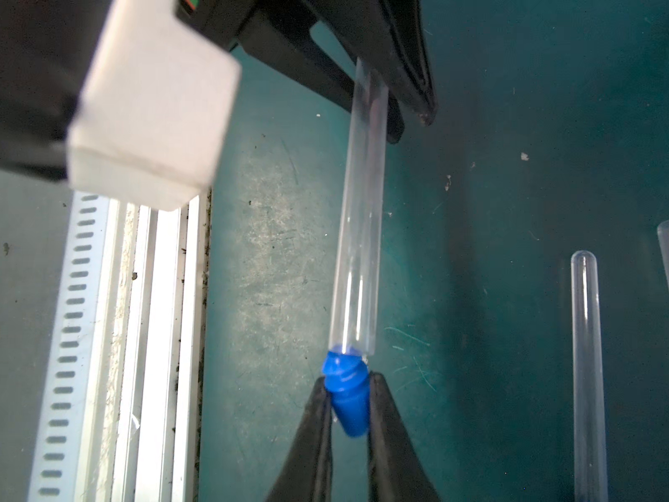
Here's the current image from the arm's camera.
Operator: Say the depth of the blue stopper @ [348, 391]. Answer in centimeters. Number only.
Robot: 8.5
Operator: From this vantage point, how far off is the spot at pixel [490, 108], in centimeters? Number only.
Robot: 22.4
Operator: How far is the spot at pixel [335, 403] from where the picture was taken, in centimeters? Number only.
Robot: 8.5
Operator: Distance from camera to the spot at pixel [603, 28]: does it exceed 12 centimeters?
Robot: yep
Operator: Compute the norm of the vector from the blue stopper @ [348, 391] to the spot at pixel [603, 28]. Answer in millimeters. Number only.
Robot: 335
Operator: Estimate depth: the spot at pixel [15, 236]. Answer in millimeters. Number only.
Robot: 281
